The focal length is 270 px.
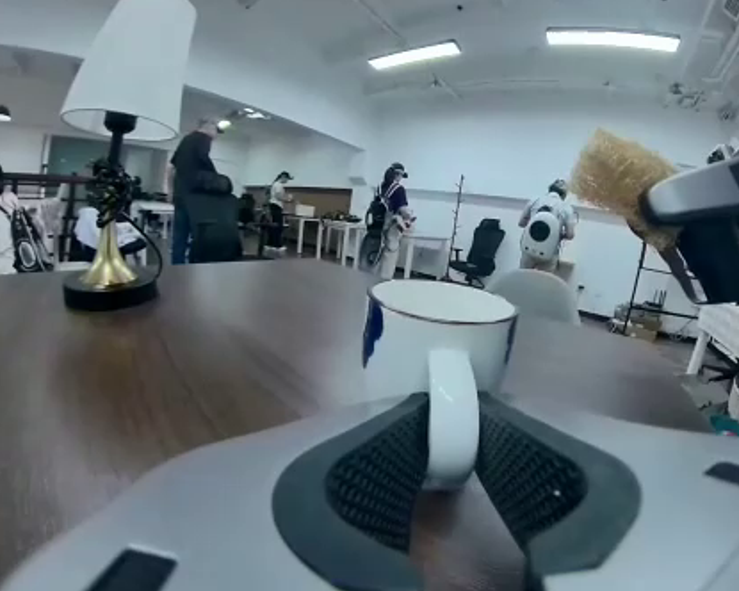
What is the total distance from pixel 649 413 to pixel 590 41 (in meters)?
3.001

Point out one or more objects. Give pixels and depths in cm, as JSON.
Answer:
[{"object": "cup", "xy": [438, 335], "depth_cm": 10.7}]

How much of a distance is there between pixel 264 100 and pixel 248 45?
783 millimetres

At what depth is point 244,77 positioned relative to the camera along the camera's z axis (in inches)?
113.41

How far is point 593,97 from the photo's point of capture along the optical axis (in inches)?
82.98

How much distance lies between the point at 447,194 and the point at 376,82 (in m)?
2.429

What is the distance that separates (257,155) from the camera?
668.3 cm

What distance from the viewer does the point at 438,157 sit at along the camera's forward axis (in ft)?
12.485

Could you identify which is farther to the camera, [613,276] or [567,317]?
[613,276]

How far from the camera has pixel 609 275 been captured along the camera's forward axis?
8.392 ft

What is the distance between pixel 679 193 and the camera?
0.077 metres

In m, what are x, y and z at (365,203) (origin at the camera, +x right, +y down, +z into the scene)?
(-0.111, -1.693, 4.897)

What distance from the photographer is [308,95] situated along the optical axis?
11.711 feet

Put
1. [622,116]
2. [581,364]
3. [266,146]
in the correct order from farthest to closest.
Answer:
[266,146] > [622,116] > [581,364]

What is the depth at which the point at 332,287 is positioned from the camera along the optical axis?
49.5 centimetres

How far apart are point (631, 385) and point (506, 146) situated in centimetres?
396.6

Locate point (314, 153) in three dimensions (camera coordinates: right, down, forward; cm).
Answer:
(-132.7, -302.7, 555.3)

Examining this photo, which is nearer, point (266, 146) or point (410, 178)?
point (410, 178)
